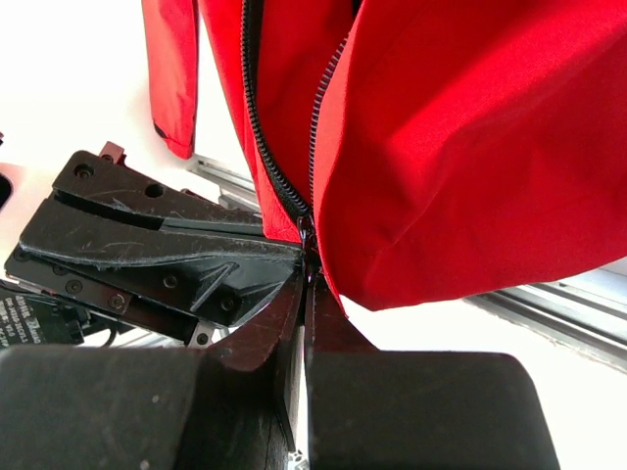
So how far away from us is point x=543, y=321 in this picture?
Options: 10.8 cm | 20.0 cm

20.0 cm

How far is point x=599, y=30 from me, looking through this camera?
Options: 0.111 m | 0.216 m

0.111 m

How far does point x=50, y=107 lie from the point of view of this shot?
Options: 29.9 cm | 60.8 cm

60.8 cm

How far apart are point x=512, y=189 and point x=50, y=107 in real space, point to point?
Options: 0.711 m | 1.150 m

0.711 m

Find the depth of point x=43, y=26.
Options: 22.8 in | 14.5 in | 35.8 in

22.8 in

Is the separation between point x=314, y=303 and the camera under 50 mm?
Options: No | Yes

No

